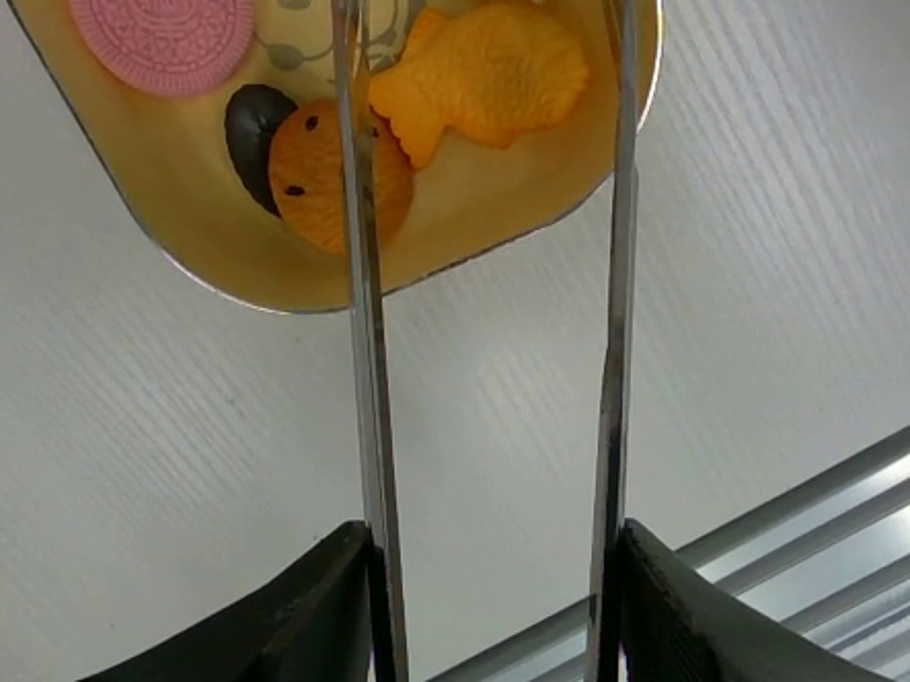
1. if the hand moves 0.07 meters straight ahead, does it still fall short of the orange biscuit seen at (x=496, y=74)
Yes
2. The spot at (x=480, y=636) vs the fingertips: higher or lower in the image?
Lower
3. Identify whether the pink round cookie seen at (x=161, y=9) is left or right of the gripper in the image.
left
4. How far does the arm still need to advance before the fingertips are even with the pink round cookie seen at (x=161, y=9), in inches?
5.2
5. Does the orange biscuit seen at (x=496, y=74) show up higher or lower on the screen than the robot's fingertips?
Higher
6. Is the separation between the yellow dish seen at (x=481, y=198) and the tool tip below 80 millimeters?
No
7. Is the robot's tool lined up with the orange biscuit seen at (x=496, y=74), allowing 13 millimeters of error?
No
